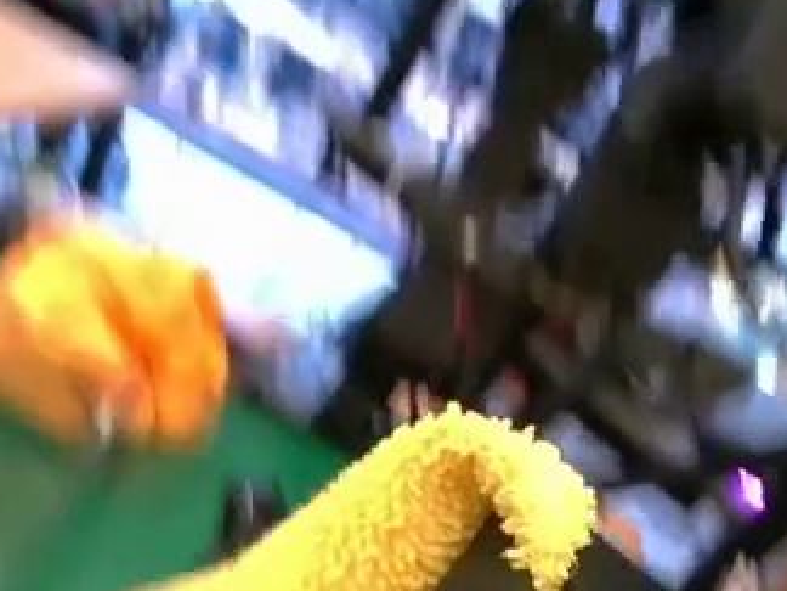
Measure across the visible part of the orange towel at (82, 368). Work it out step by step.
Actual size ≈ 14.9 cm
Edges: (53, 437), (135, 244)
Size in the image = √((135 − 53)² + (437 − 244)²) = 210 px
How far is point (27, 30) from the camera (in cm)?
107.2
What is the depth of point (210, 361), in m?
0.602
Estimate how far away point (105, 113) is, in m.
1.049
